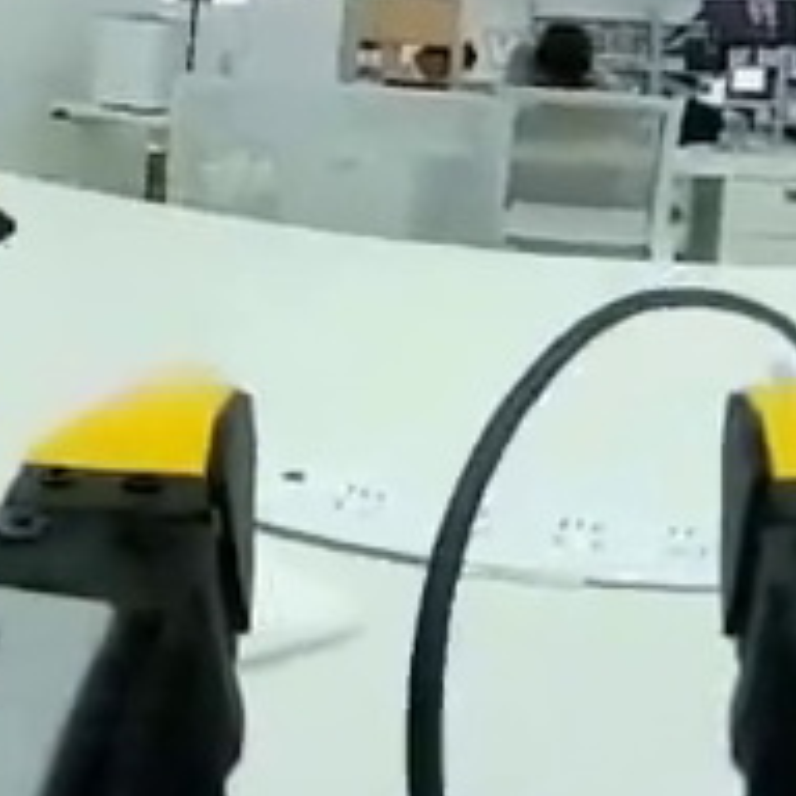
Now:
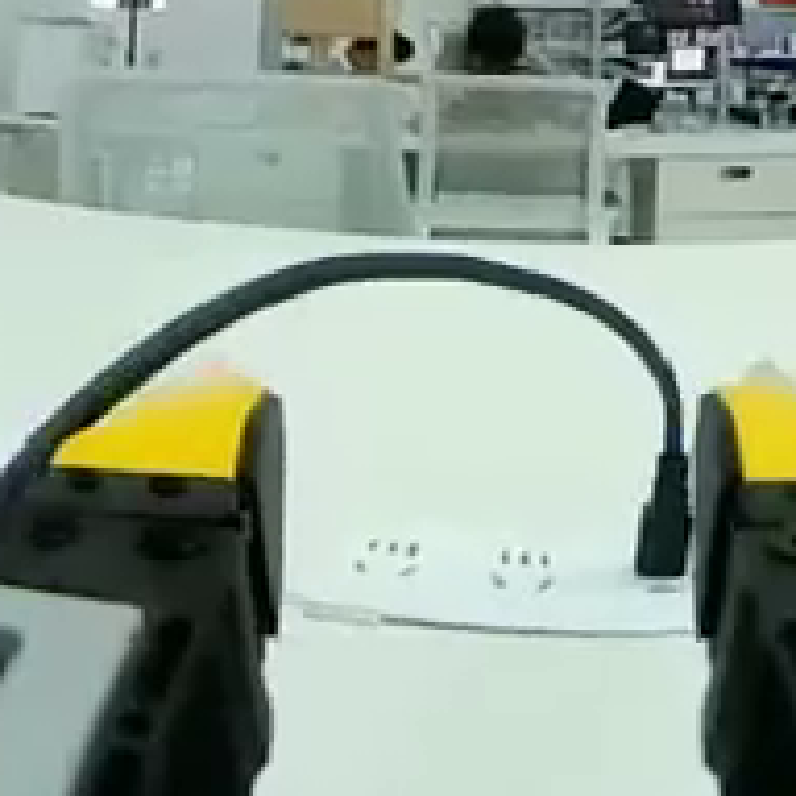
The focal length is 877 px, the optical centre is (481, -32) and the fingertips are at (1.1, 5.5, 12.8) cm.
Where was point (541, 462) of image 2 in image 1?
[607, 460]
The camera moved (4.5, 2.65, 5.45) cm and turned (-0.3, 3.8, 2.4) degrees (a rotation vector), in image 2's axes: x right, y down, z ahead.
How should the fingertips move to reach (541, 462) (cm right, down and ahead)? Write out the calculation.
In image 1: (607, 460)
Lens distortion: too large to triangulate
Estimated depth ~ 30.5 cm
Right of the camera ~ 2.4 cm
Down from the camera ~ 19.4 cm
Offset = (right, down, depth) - fingertips = (2.4, 19.4, 30.5) - (1.1, 5.5, 12.8) = (1.3, 13.9, 17.7) cm
Is that point where the fingertips would close? no
